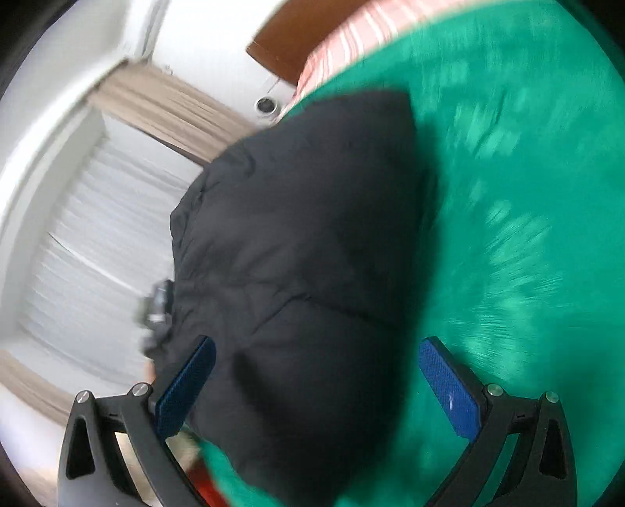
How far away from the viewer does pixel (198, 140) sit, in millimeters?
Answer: 1793
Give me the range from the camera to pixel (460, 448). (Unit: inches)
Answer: 3.3
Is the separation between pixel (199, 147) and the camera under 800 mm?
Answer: no
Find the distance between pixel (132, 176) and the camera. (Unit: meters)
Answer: 1.985
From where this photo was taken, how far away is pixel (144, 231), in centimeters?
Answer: 214.8
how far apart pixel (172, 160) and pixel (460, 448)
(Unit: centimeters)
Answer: 282.1
